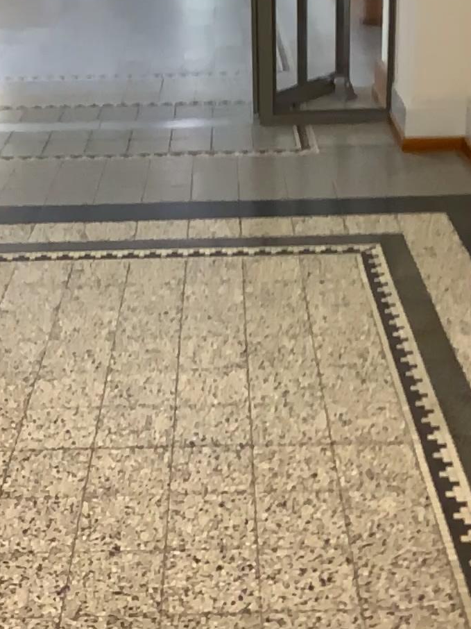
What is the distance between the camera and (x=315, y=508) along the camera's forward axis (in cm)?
262

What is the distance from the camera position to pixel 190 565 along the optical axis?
244 cm

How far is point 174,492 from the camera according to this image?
268 cm

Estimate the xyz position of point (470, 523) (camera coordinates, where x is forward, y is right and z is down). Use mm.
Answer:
(2542, 523, 459)

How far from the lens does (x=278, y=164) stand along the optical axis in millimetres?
4860

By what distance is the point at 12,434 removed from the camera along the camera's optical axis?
9.57ft

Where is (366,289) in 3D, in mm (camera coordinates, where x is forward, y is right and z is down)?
(3705, 437, -85)

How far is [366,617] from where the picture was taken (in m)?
2.28

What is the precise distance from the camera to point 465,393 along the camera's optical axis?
305 centimetres

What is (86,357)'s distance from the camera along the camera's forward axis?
10.8 ft

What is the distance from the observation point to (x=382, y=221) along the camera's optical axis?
4.27m

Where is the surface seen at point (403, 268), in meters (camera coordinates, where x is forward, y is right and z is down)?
(3.85, 0.58, -0.16)
